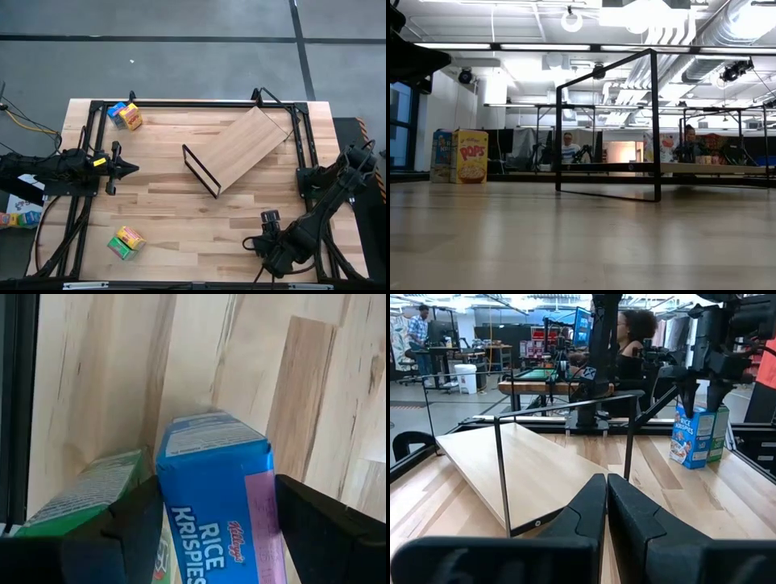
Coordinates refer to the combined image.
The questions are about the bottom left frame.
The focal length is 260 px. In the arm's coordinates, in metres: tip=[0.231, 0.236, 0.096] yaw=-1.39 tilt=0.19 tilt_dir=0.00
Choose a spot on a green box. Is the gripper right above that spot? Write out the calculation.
Green box: pixel (88, 496)
Going straight down, the gripper lands at: (224, 484)
Gap right in the image ≈ -0.058 m
Gap up in the image ≈ -0.007 m
Image right, in the arm's axes = (cos(yaw), sin(yaw)) = (cos(-1.39), sin(-1.39)) = (0.180, -0.984)
Image up, in the arm's axes = (-sin(yaw), cos(yaw)) = (0.984, 0.180)
Move = gap right × image right + gap up × image up = -0.058 × (0.180, -0.984) + (-0.007) × (0.984, 0.180) = (-0.017, 0.056) m
Target = tip + move = (0.231, 0.236) + (-0.017, 0.056) = (0.214, 0.292) m
Length of the move = √((-0.017)² + 0.056²) = 0.059 m
Lined up (within 0.02 m)? 0.059 ≥ 0.02, so no
